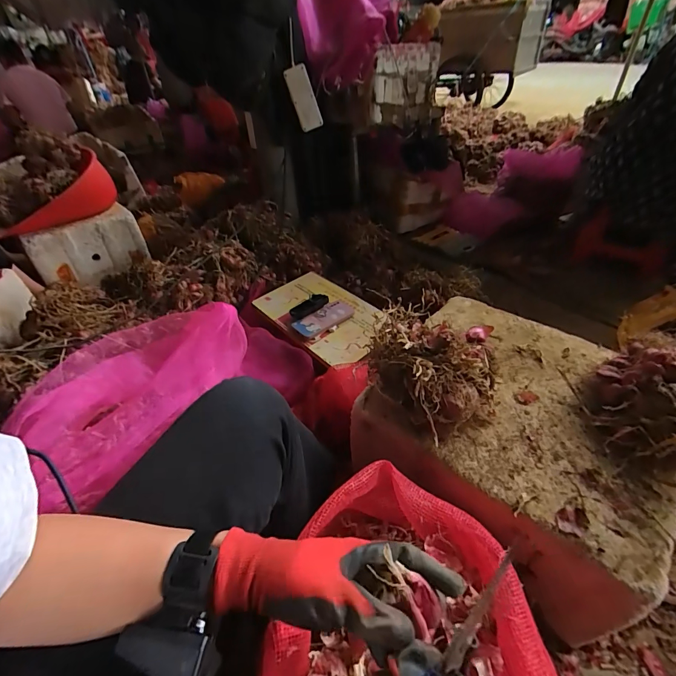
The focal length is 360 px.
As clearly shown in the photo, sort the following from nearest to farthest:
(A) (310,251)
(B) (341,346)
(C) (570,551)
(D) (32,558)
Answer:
(D) (32,558)
(C) (570,551)
(B) (341,346)
(A) (310,251)

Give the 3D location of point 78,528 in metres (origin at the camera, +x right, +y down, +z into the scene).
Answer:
(-0.208, 0.152, 0.291)

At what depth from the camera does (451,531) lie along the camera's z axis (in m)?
0.45

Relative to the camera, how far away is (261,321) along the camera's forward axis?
1041 mm

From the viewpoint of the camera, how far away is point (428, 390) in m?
0.51

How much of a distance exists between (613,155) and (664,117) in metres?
0.18

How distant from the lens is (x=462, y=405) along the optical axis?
500mm

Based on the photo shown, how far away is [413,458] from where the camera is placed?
22.59 inches

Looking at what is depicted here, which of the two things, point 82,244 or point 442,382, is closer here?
point 442,382

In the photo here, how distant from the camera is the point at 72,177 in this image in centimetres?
137.7

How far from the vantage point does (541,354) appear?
66.3cm

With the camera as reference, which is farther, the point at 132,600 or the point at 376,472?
the point at 376,472

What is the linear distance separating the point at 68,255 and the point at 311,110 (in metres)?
1.09

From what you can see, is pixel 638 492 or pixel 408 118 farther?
pixel 408 118

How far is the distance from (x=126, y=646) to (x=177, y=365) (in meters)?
0.27

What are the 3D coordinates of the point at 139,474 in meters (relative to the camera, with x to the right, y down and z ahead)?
(-0.199, 0.137, 0.363)

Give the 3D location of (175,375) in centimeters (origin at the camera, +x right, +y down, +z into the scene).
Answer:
(-20.3, 4.6, 44.8)

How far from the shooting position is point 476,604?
15.47 inches

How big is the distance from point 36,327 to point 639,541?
50.90 inches

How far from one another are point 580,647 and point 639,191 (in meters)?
1.38

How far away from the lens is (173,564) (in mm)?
274

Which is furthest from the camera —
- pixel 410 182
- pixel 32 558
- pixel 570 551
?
pixel 410 182

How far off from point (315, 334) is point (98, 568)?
69.0 centimetres
